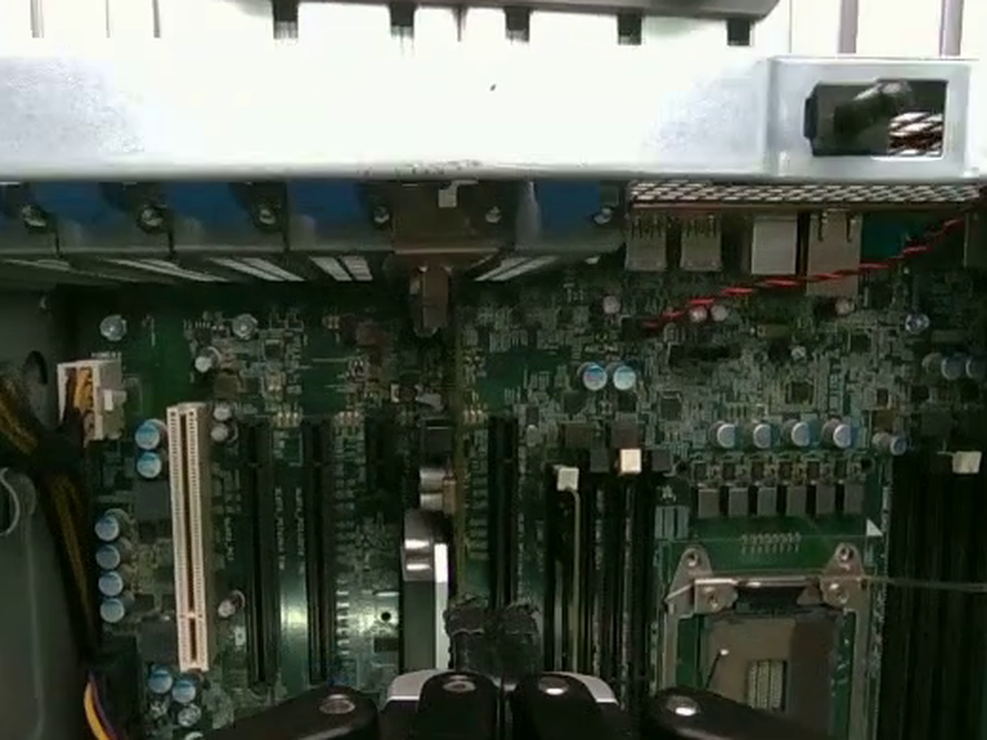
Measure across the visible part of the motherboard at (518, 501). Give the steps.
Real size ≈ 27.1 cm
Edges: (100, 507), (889, 497)
Apparent size = sqrt((889 - 100)^2 + (507 - 497)^2) = 789 px
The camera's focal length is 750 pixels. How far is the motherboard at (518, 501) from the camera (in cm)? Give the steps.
Depth = focal length * real size / apparent size = 750 * 27.1 / 789 = 25.8 cm
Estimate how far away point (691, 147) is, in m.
0.097
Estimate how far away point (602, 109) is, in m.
0.095
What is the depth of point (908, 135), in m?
0.100
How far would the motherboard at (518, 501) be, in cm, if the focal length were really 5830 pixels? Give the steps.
Depth = focal length * real size / apparent size = 5830 * 27.1 / 789 = 200.2 cm
